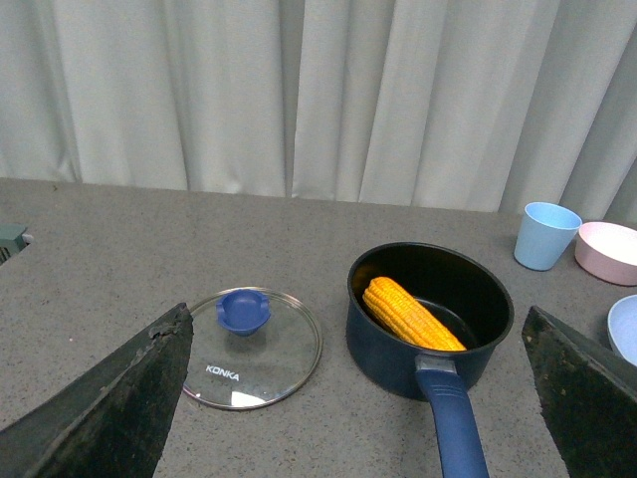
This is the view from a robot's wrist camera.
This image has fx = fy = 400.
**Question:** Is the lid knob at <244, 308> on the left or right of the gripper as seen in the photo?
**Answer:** Going by the photo, left.

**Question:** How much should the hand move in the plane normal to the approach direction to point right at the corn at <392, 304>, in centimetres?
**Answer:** Aligning the claw with the corn at <392, 304> in the gripper frame takes 7.1 centimetres to the right and 20.4 centimetres down.

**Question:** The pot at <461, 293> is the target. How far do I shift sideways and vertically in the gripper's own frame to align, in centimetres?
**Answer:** Aligning the claw with the pot at <461, 293> in gripper coordinates takes 16.1 centimetres to the right and 21.8 centimetres down.

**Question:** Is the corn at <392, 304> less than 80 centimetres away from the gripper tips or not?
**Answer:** Yes

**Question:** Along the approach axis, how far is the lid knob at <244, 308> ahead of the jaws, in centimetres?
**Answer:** 25.3 centimetres along the approach axis.

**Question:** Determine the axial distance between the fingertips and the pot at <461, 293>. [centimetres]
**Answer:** About 30.0 centimetres along the axis.

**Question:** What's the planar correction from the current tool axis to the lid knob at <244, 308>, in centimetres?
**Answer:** Move 8.8 centimetres to the left and 20.2 centimetres down.

